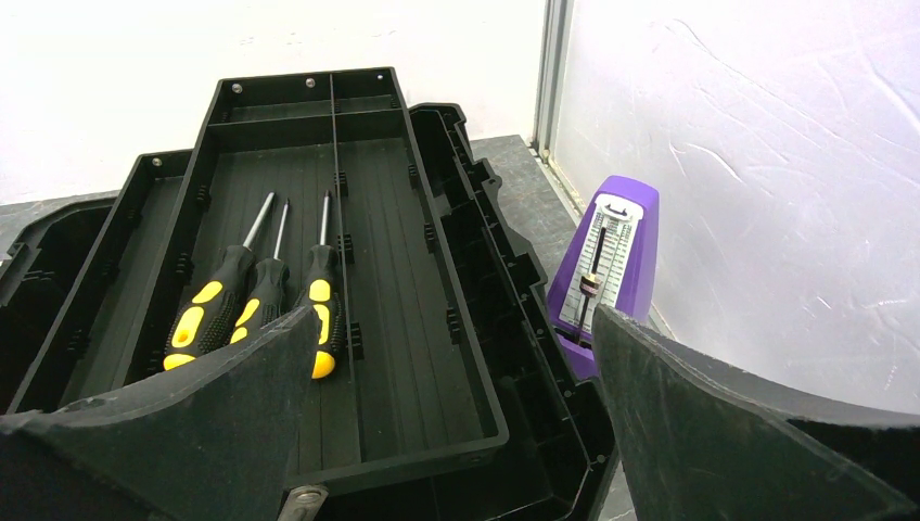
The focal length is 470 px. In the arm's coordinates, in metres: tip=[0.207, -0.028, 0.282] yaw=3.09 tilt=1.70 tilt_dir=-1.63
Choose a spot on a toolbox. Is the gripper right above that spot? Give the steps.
Toolbox: pixel (451, 415)
Where the gripper would land: (462, 437)
Offset right in the picture ≈ -0.005 m
Offset up in the picture ≈ 0.012 m
Picture right, in the arm's axes = (cos(yaw), sin(yaw)) = (cos(3.09), sin(3.09)) = (-0.999, 0.052)
Picture up, in the arm's axes = (-sin(yaw), cos(yaw)) = (-0.052, -0.999)
Move = offset right · picture right + offset up · picture up = -0.005 · (-0.999, 0.052) + 0.012 · (-0.052, -0.999) = (0.004, -0.012) m
New position = tip + move = (0.207, -0.028) + (0.004, -0.012) = (0.211, -0.040) m
Distance to move = √(0.004² + (-0.012)²) = 0.013 m
Lined up (within 0.02 m)? 0.013 < 0.02, so yes
